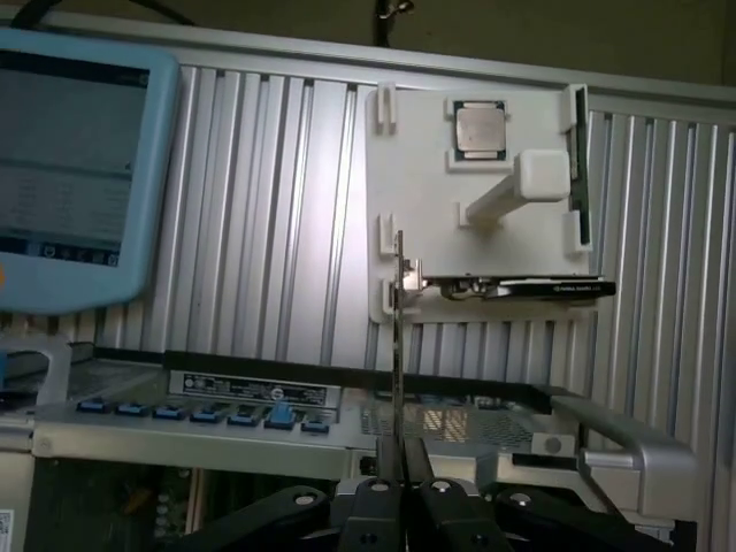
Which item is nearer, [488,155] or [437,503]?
[437,503]

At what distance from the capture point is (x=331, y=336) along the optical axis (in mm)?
398

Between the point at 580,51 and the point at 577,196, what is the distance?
121.6 cm

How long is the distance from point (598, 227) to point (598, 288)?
109 millimetres

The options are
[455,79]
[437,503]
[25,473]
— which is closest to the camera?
[437,503]

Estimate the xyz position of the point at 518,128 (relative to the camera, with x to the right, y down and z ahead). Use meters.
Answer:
(0.136, -0.138, 0.405)

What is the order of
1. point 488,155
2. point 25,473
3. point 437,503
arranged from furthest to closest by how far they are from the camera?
point 488,155, point 25,473, point 437,503

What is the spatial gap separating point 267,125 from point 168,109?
3.24 inches

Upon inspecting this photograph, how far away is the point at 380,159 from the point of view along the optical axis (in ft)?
1.316

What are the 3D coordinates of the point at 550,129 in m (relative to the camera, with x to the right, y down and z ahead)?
(0.165, -0.137, 0.406)

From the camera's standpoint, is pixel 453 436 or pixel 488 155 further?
pixel 488 155

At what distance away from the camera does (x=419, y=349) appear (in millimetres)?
405

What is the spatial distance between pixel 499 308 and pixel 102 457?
1.020 feet

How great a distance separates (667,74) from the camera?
134.5cm

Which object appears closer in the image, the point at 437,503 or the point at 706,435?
the point at 437,503

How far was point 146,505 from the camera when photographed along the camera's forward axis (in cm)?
35.7

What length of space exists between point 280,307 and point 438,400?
156 millimetres

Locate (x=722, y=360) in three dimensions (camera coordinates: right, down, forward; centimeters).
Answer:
(32.9, 7.3, 41.3)

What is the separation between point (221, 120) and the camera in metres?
0.404

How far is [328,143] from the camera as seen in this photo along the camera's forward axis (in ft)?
1.340

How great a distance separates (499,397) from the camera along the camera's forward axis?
0.381 meters

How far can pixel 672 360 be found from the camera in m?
0.412

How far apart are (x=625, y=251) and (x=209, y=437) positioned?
1.258 feet
